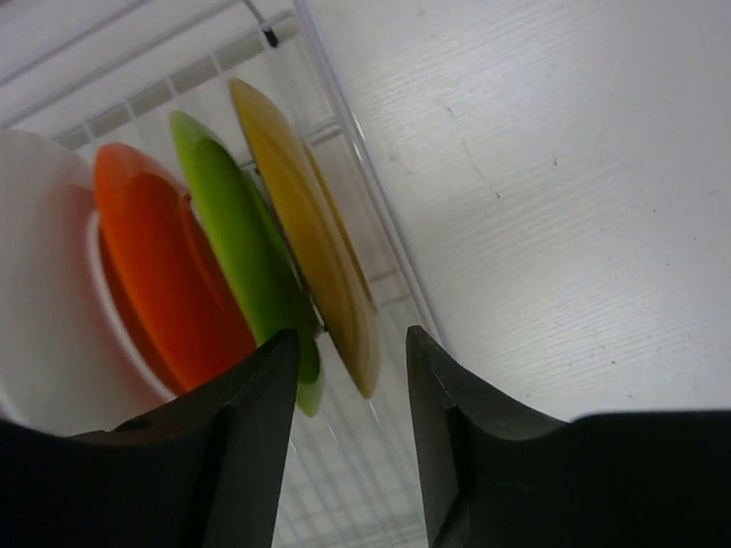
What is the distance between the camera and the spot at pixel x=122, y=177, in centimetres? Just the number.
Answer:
17.0
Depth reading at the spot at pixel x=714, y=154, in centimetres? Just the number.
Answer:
25.2
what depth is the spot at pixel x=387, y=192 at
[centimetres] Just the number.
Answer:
27.4
